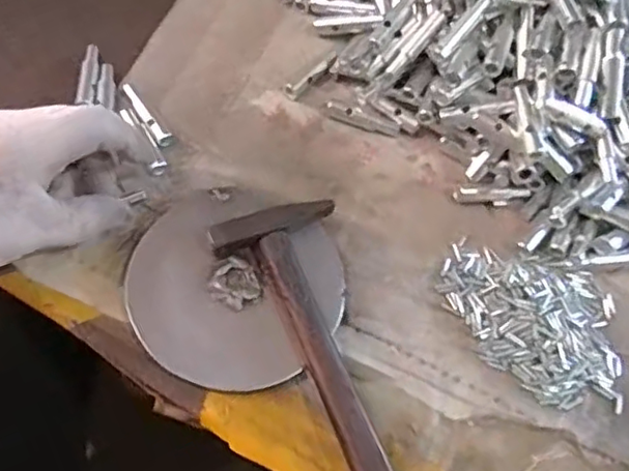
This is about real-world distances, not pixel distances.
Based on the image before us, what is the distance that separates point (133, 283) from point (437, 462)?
204 millimetres

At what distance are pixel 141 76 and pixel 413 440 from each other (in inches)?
11.53

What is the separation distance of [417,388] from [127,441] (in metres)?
0.294

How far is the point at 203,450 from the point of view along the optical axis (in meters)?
0.552

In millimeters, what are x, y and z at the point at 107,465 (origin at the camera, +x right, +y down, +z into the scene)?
(-180, 200, 532)

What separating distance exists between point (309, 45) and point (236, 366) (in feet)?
0.794

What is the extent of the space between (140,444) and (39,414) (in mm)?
89

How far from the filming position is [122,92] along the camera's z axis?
439 mm

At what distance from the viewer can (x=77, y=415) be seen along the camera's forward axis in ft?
1.715

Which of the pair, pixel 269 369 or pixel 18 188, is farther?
pixel 269 369

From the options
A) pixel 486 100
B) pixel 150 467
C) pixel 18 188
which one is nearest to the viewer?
pixel 18 188

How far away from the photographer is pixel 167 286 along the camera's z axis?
0.369 metres

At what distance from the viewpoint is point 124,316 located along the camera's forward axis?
36.6 centimetres

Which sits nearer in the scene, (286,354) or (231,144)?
(286,354)

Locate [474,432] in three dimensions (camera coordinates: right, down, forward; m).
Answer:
(0.091, 0.113, 0.363)

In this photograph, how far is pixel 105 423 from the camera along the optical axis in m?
0.530

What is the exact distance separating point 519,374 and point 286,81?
0.245 metres

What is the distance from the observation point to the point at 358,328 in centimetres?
37.8

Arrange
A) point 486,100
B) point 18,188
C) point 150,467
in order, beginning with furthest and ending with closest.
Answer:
point 150,467 > point 486,100 > point 18,188

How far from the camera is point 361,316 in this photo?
1.249ft

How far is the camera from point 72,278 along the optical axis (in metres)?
0.372

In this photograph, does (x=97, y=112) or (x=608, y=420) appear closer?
(x=97, y=112)

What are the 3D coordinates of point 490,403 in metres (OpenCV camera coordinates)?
(0.102, 0.098, 0.369)
